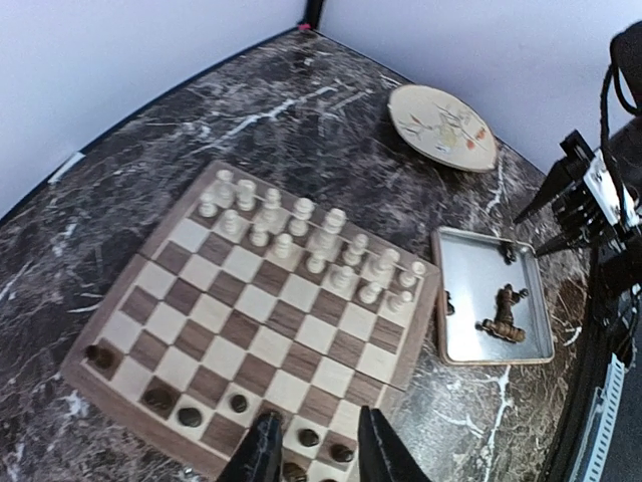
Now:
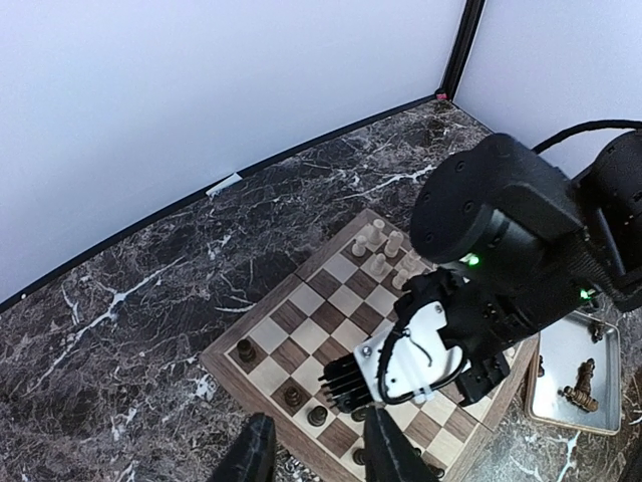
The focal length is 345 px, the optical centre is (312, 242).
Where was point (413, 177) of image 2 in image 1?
[271, 115]
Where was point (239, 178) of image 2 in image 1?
[81, 156]
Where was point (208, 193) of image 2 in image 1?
[50, 181]
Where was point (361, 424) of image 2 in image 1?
[244, 415]
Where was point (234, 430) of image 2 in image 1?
[117, 445]
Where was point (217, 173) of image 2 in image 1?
[57, 157]
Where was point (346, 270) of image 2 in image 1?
[196, 236]
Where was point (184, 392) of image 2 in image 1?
[59, 413]
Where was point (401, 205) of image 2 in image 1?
[258, 148]
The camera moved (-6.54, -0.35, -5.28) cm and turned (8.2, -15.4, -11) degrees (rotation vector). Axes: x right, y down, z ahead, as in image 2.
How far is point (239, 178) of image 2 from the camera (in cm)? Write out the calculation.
Same point in image 1: (81, 156)
Lens distortion: too large to triangulate
Depth ≈ 53.5 cm
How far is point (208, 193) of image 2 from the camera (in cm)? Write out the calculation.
Same point in image 1: (50, 181)
Lens distortion: too large to triangulate
Depth ≈ 51.5 cm
